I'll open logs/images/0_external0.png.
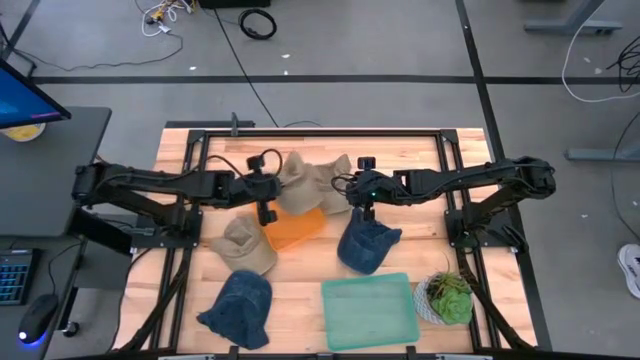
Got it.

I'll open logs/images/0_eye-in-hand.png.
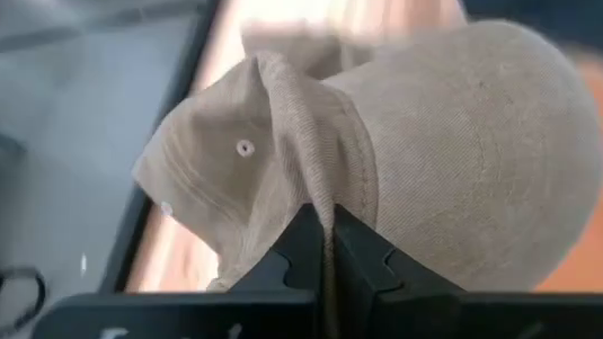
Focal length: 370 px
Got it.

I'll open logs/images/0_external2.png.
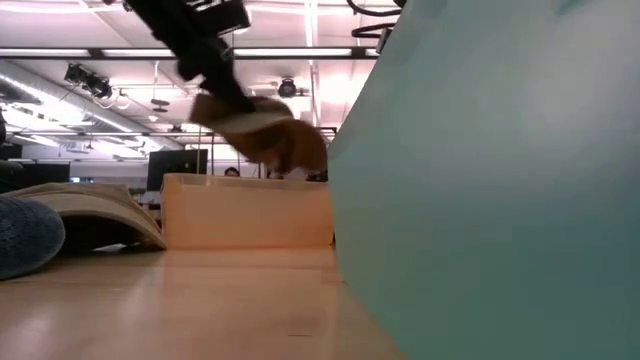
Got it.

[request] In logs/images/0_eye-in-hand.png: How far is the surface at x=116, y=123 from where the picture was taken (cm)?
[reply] 211.0
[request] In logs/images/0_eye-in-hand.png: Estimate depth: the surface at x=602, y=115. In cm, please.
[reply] 25.3
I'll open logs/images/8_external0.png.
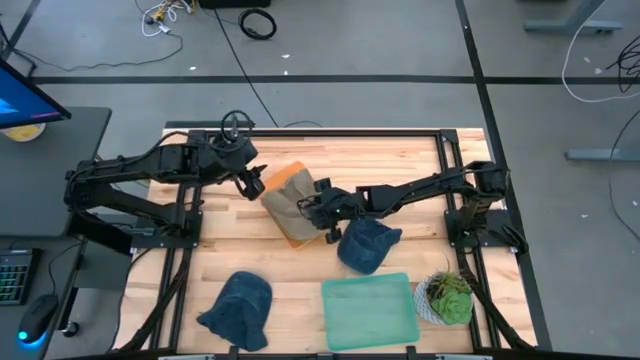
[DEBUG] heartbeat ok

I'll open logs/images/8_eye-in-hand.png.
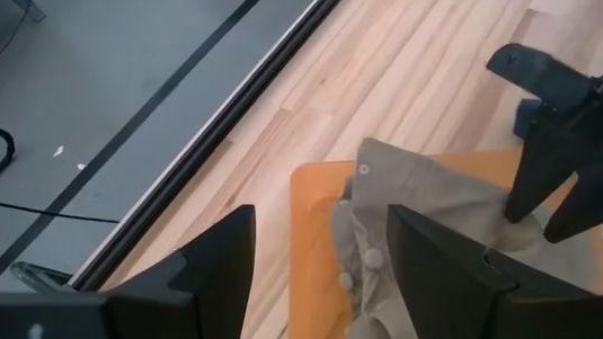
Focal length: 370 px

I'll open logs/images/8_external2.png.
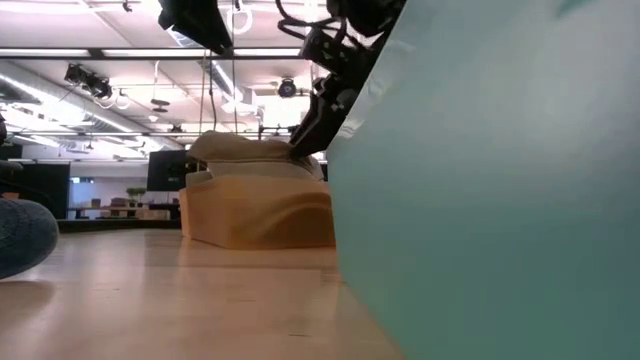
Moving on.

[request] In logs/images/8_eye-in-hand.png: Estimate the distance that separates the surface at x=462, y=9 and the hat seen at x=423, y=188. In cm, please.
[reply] 38.6
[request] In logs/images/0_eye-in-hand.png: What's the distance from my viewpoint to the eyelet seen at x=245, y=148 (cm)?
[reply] 16.1
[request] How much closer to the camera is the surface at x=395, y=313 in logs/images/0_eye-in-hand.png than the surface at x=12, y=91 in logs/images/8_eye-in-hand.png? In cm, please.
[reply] 198.9
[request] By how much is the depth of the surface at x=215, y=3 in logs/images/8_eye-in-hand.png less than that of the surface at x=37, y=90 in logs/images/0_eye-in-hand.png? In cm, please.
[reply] 55.3
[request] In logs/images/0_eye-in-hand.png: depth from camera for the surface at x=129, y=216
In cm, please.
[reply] 39.4
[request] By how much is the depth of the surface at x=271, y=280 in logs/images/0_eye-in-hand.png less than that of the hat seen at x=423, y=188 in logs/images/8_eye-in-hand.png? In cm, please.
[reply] 21.0
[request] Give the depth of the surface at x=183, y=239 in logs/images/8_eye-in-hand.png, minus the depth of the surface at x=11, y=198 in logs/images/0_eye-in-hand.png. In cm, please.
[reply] -184.3
